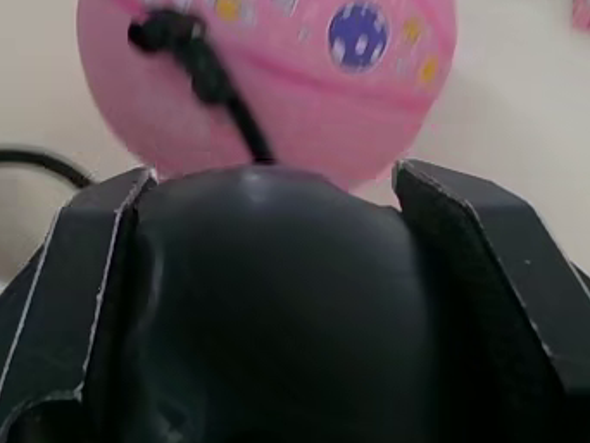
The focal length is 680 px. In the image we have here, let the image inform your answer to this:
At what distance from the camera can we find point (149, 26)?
0.716 feet

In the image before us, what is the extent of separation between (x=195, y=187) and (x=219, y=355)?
0.077 ft

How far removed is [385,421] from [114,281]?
2.9 cm

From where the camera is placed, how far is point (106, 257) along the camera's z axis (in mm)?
68

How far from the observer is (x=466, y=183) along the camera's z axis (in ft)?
0.272

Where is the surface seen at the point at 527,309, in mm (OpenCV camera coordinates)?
(21, 8, 65)

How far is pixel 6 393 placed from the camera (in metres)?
0.057

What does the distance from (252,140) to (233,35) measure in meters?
0.044

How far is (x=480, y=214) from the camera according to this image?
0.075 metres

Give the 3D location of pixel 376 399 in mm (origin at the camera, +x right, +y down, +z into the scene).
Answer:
(7, 16, 65)

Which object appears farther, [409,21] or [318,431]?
[409,21]

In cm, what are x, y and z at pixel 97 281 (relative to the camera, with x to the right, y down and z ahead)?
(-1.9, 0.6, 6.5)

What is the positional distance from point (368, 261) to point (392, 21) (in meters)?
0.200

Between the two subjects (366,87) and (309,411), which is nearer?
(309,411)

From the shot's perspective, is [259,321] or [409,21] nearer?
[259,321]

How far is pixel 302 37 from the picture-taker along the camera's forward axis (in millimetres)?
243

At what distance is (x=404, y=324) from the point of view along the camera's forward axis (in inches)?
2.73

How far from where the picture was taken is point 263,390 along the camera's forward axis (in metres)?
0.064

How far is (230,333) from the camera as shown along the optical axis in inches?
2.59

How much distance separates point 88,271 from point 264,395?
0.021 meters
